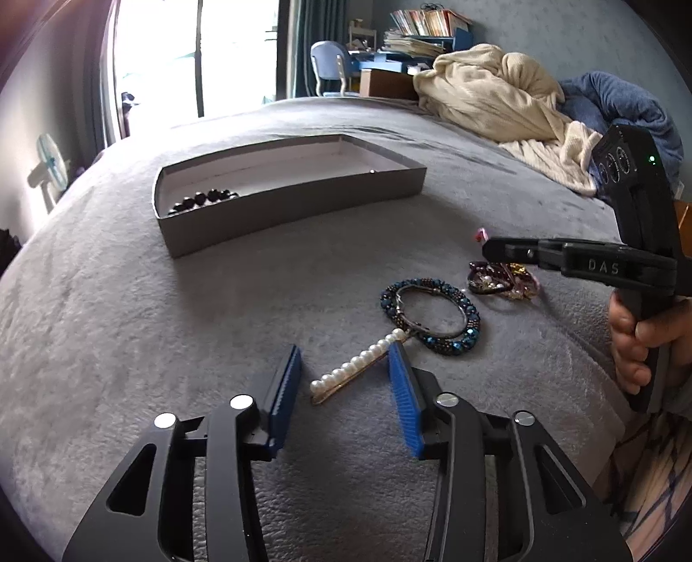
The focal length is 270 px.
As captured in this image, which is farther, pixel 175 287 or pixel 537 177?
pixel 537 177

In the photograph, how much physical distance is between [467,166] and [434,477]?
523 mm

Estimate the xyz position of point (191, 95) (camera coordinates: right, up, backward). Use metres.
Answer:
(-1.540, 1.890, -1.801)

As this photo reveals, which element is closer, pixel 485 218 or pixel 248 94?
pixel 485 218

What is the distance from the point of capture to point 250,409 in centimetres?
7.0

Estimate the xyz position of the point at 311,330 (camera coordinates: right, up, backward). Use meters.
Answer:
(-0.019, -0.024, -0.141)

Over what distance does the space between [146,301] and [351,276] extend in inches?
5.72

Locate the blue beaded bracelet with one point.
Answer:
[433, 316]

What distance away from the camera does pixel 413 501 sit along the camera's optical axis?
7.4 cm

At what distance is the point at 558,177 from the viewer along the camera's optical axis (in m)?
0.593

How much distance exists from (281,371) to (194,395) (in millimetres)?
51

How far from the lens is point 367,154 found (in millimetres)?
369

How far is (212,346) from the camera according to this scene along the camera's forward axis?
12.6 cm

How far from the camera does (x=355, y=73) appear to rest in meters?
1.153

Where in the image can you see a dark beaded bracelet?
[203, 200]

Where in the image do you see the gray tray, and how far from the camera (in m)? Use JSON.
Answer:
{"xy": [302, 208], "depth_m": 0.227}

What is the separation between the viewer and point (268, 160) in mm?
354

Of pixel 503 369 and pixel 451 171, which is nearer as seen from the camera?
pixel 503 369

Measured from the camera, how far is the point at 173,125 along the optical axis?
70.9cm

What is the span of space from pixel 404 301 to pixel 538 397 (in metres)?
0.099

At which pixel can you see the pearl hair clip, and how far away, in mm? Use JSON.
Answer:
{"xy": [359, 363], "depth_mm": 116}
